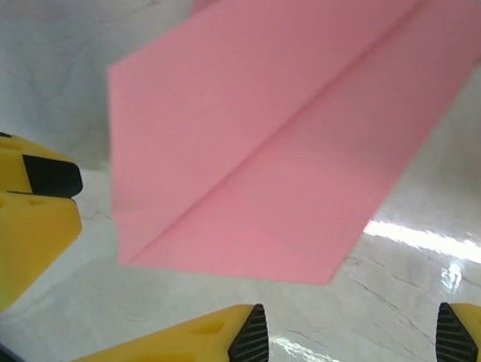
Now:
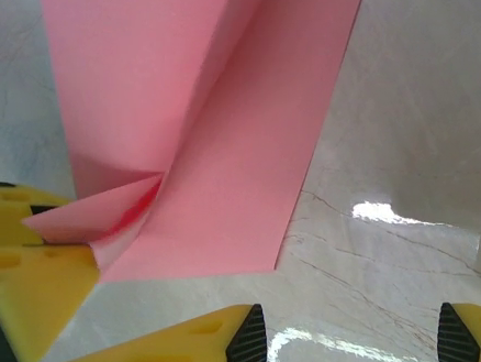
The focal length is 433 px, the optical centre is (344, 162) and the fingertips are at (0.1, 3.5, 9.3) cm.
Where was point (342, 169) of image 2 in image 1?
[415, 209]
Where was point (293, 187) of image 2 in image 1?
[362, 215]
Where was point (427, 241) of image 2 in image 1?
out of view
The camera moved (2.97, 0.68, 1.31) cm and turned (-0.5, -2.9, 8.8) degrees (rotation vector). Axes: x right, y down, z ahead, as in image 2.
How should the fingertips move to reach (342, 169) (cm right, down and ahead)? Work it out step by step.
Match in image 1: (415, 209)
Lens distortion: small
With the camera's turn undone = (415, 209) rotated by (0.5, 2.9, -8.8) degrees = (444, 192)
Parallax in x = 444 - 342 = 102 px
Pixels from centre = 444 - 344 = 100 px
Depth = (focal length · move right - pixels from centre · move ahead) / parallax = (433 · 2.97 - 100 · 1.31) / 102 = (1286.01 - 131) / 102 = 1155.01 / 102 = 11.3 cm
Right of the camera = (x - centre x) · depth / focal length = (342 - 344) · 11.3 / 433 = -0.1 cm
Down from the camera = (y - centre y) · depth / focal length = (169 - 162) · 11.3 / 433 = 0.2 cm
Offset = (right, down, depth) - fingertips = (-0.1, 0.2, 11.3) - (0.1, 3.5, 9.3) = (-0.2, -3.3, 2.0) cm
If I closed now, would that point be between the fingertips? no
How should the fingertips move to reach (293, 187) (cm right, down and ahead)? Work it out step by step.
Match in image 1: (362, 215)
Lens distortion: small
With the camera's turn undone = (362, 215) rotated by (0.5, 2.9, -8.8) degrees = (392, 206)
Parallax in x = 392 - 293 = 99 px
Pixels from centre = 392 - 344 = 48 px
Depth = (focal length · move right - pixels from centre · move ahead) / parallax = (433 · 2.97 - 48 · 1.31) / 99 = (1286.01 - 62.88) / 99 = 1223.13 / 99 = 12.4 cm
Right of the camera = (x - centre x) · depth / focal length = (293 - 344) · 12.4 / 433 = -1.5 cm
Down from the camera = (y - centre y) · depth / focal length = (187 - 162) · 12.4 / 433 = 0.7 cm
Offset = (right, down, depth) - fingertips = (-1.5, 0.7, 12.4) - (0.1, 3.5, 9.3) = (-1.6, -2.8, 3.1) cm
If I closed now, would that point be between the fingertips? no
